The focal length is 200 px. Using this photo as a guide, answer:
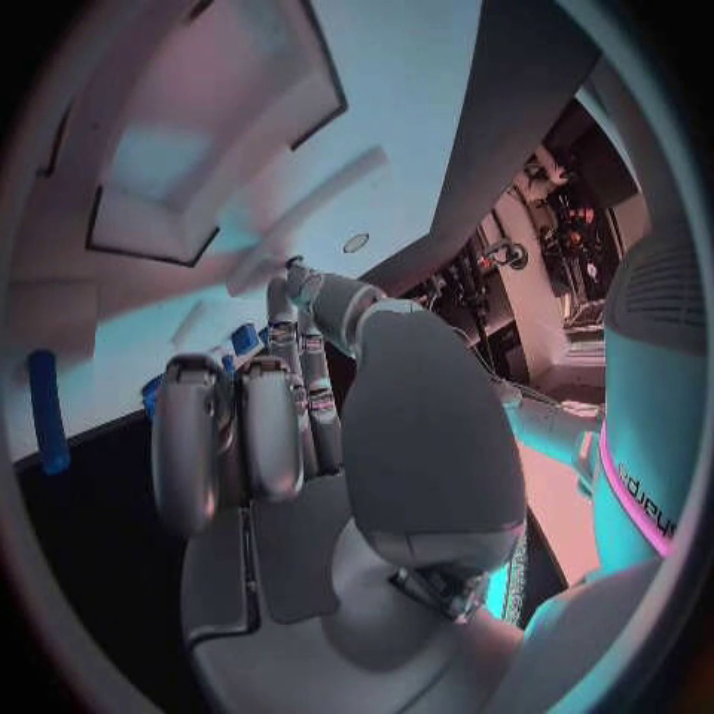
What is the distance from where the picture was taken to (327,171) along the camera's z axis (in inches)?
3.02

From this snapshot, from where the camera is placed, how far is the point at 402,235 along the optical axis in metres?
0.194

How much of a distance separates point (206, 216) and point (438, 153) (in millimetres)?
131

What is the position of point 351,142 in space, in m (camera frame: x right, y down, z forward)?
(0.000, -0.075, 0.068)

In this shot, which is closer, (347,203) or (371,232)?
(347,203)

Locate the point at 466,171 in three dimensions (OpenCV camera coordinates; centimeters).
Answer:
(9.7, -12.7, 12.7)

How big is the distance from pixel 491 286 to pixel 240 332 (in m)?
1.614

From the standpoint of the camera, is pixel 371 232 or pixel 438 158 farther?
pixel 371 232

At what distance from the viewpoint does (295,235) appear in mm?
100

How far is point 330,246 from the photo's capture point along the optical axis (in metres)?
0.133

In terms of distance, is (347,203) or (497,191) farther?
(497,191)

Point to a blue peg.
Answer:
(48, 409)

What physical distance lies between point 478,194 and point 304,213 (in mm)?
217

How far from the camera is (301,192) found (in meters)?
0.079

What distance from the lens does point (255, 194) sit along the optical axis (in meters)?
0.065

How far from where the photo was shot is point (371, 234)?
0.505ft

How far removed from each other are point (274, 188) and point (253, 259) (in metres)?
0.042

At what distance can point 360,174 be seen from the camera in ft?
0.285
